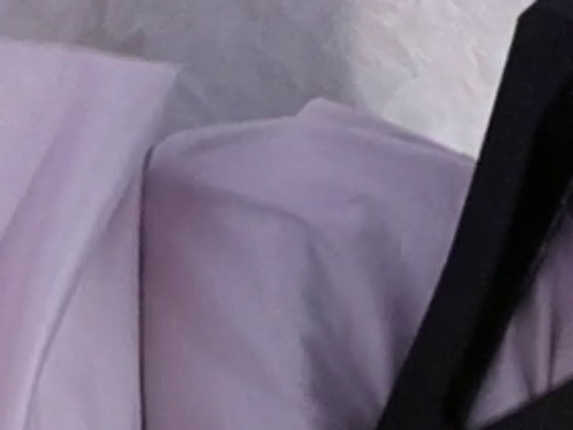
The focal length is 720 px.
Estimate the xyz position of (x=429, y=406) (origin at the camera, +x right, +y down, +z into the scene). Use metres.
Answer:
(0.020, 0.026, 0.095)

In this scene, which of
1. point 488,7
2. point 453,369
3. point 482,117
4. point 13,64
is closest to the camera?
point 453,369

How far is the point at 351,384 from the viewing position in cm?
10.9

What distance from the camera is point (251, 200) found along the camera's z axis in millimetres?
121

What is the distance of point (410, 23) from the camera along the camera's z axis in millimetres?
246

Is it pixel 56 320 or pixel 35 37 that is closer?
pixel 56 320

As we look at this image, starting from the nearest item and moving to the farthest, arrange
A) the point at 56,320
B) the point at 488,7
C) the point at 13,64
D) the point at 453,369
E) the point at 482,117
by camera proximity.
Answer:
the point at 453,369 < the point at 56,320 < the point at 13,64 < the point at 482,117 < the point at 488,7

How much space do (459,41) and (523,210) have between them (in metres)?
0.174

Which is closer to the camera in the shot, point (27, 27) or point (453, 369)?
point (453, 369)

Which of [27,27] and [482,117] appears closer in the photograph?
[27,27]

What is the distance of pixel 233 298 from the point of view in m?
0.114

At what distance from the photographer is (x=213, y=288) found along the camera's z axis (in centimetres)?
11.6

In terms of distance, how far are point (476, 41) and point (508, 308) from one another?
188mm

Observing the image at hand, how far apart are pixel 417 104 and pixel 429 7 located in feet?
0.194

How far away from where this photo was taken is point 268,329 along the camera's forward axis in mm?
110

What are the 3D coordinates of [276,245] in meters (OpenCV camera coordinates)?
(-0.002, 0.005, 0.117)

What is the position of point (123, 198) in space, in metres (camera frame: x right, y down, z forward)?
(-0.031, -0.003, 0.136)

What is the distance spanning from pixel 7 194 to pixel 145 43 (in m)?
0.058

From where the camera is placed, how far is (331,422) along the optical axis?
104mm

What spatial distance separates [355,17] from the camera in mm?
227

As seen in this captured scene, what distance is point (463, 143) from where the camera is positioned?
0.227 m

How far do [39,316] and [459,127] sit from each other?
0.518ft
